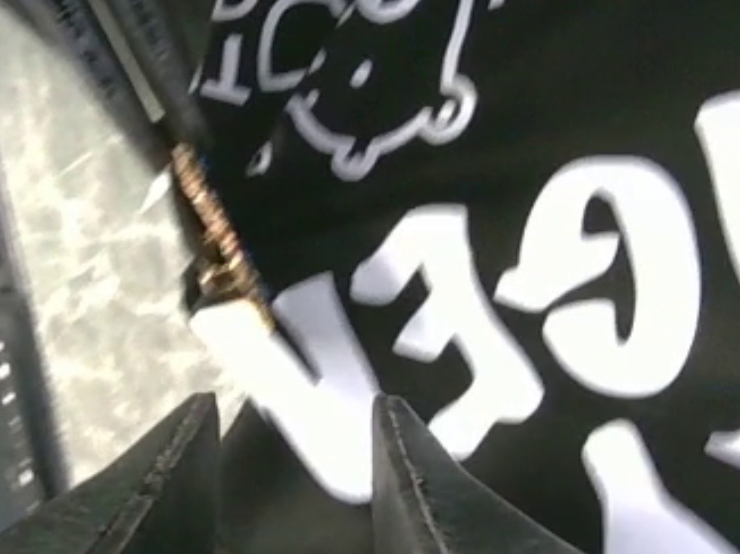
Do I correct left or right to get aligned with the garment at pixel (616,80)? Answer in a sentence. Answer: Measured against the claw, the garment at pixel (616,80) lies right.
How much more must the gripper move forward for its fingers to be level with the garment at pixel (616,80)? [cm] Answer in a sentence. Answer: Measured along the approach axis, the fingertips are short of the garment at pixel (616,80) by 6.4cm.
